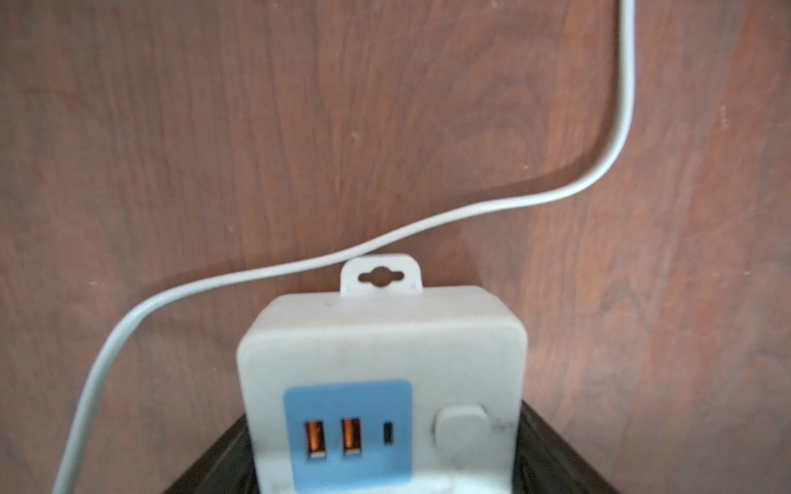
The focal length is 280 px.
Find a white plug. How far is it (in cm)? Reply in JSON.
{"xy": [380, 376], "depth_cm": 6.5}
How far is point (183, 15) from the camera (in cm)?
7.5
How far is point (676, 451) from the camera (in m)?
0.12
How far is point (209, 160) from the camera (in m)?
0.09
